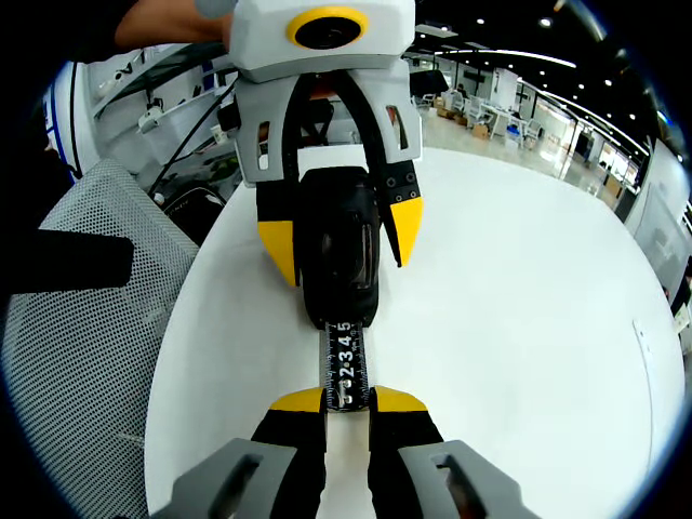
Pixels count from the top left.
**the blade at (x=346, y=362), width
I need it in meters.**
Roughly 0.022 m

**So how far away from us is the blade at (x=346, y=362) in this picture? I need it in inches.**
Roughly 4.9 in

